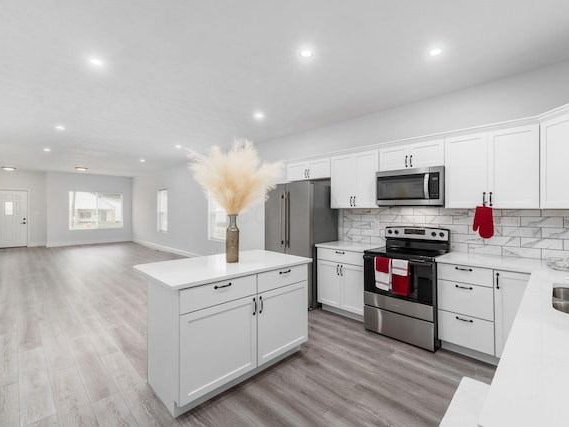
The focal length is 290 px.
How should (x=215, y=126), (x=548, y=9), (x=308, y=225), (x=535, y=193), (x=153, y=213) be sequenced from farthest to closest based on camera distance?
(x=153, y=213) > (x=215, y=126) > (x=308, y=225) > (x=535, y=193) > (x=548, y=9)

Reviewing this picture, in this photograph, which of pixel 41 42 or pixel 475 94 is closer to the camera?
pixel 41 42

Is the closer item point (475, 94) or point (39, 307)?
point (475, 94)

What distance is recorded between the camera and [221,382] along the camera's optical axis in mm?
2096

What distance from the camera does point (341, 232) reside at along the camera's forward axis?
167 inches

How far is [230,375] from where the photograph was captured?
84.6 inches

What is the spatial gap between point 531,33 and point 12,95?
515cm

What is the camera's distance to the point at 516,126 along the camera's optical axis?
248cm

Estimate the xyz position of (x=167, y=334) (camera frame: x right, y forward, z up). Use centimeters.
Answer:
(-77, 198, -81)

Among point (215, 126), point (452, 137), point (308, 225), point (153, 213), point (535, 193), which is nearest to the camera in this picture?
point (535, 193)

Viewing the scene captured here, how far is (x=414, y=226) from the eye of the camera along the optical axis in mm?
3341

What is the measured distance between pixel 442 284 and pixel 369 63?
7.15ft

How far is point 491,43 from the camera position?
225cm

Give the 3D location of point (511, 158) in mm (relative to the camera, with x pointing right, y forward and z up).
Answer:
(2042, 2507, 493)

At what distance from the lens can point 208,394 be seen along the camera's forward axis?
6.91 feet

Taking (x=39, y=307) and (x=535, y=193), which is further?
(x=39, y=307)

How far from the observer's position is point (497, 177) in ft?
8.50

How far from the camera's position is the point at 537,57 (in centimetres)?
242

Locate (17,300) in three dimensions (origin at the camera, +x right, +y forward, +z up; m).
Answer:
(-3.88, 4.44, -1.27)

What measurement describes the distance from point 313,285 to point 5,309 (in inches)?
162

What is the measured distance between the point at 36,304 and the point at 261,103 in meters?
4.19

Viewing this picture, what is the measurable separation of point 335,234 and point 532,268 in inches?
91.3

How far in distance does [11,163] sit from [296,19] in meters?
9.92
